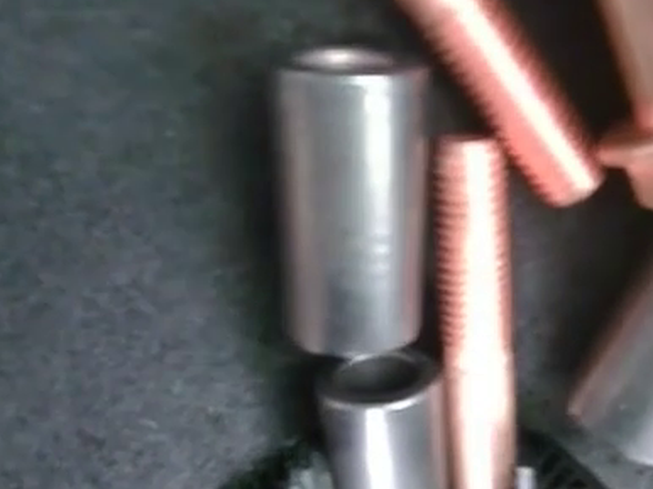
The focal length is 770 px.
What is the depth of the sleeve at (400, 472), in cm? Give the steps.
Actual size ≈ 1.6 cm
Opposite edges: (336, 477), (446, 470)
Apparent size = √((446 − 336)² + (477 − 470)²) = 110 px
Distance from the camera = focal length × actual size / apparent size = 770 × 1.6 / 110 = 11.2 cm
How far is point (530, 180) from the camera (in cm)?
10.3
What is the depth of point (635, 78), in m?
0.092
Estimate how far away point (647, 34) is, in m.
0.089
